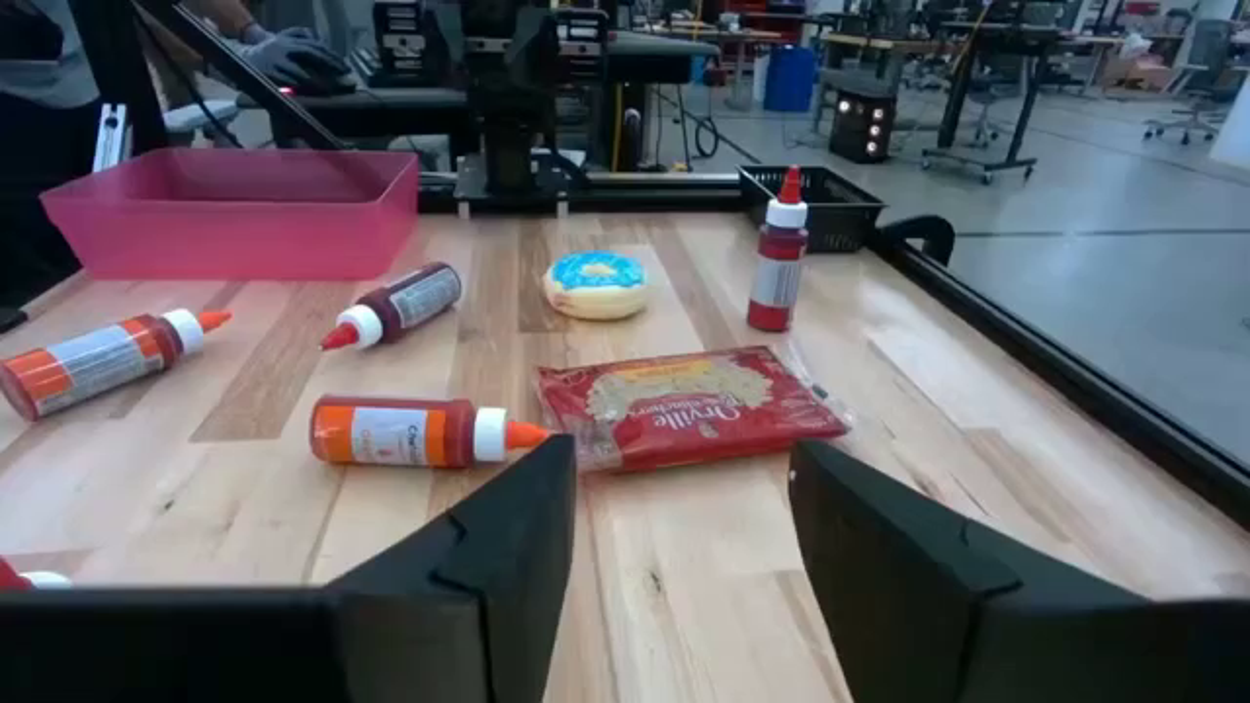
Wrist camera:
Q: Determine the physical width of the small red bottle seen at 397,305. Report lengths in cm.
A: 3.5 cm.
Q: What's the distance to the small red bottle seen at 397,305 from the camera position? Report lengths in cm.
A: 43.5 cm.
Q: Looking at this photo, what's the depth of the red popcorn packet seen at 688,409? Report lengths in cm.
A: 35.9 cm.
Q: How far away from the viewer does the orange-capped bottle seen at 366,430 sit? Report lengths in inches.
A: 12.3 in.
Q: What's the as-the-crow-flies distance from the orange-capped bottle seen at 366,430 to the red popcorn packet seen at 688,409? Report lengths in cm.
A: 17.0 cm.
